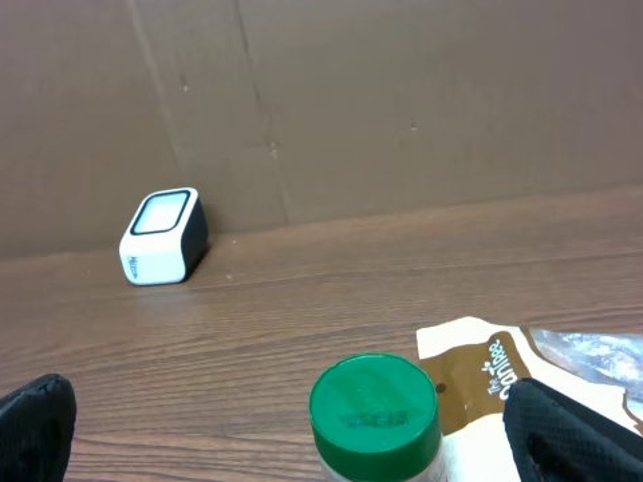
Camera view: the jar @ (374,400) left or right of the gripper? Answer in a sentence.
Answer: For the jar @ (374,400), it's right.
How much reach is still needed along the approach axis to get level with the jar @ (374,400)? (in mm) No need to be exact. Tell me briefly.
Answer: The jar @ (374,400): 94mm.
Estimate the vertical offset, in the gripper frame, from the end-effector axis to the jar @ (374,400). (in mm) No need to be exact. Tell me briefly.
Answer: 95mm down.
